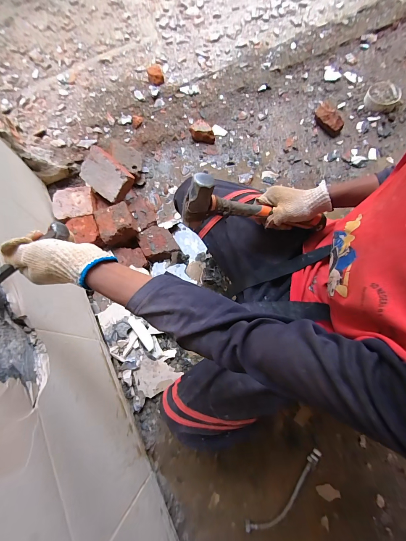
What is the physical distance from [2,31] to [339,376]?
6.210ft

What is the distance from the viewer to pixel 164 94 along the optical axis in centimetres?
101.6

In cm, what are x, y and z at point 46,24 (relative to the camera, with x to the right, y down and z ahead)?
(-74.1, -116.3, 121.6)

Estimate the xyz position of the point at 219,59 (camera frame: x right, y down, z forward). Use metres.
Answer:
(0.067, -0.873, 1.065)

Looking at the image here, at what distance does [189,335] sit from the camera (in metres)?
0.308

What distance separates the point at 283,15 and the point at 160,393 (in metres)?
1.575

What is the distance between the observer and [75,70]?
1.090 meters

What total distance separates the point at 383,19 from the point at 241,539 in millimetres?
1857

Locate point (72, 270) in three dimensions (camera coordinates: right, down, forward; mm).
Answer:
(-158, 0, 313)

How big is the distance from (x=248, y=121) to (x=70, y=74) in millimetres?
773

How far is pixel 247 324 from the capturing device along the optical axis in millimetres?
308

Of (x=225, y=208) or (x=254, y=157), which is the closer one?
(x=225, y=208)

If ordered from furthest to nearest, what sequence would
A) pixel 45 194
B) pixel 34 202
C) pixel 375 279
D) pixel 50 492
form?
pixel 45 194 → pixel 34 202 → pixel 50 492 → pixel 375 279

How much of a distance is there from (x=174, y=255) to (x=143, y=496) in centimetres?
58.1

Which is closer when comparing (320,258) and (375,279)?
(375,279)

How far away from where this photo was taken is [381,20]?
42.65 inches

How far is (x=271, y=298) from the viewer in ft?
1.705

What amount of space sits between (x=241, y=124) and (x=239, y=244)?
2.183ft

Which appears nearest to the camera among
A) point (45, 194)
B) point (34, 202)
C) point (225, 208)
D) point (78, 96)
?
point (225, 208)

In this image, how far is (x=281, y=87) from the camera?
1028 millimetres

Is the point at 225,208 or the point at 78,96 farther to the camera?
the point at 78,96

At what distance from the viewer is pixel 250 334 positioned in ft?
0.994

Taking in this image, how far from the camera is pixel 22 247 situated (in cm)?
32.2
